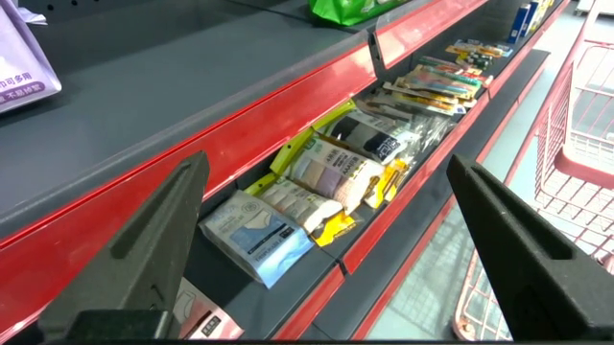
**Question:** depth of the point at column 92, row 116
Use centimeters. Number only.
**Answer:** 21.8

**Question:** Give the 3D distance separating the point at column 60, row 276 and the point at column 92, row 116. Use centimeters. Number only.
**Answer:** 11.0

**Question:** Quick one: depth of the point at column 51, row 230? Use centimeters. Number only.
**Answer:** 15.9

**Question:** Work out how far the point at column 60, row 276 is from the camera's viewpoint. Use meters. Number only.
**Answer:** 0.164

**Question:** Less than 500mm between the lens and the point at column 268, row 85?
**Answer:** Yes.

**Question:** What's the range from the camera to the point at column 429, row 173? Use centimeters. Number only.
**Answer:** 82.8

